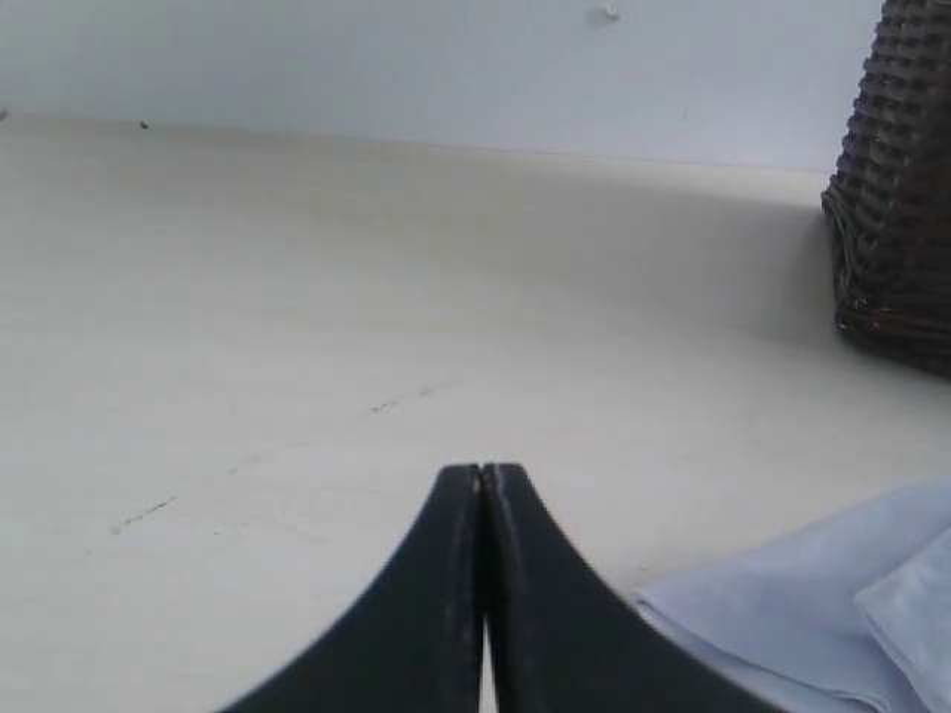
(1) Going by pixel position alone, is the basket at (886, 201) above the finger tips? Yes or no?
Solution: Yes
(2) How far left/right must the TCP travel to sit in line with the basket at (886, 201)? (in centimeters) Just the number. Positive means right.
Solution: 23.8
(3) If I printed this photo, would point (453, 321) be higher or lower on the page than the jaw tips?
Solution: Higher
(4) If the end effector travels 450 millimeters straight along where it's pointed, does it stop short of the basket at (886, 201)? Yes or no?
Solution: No
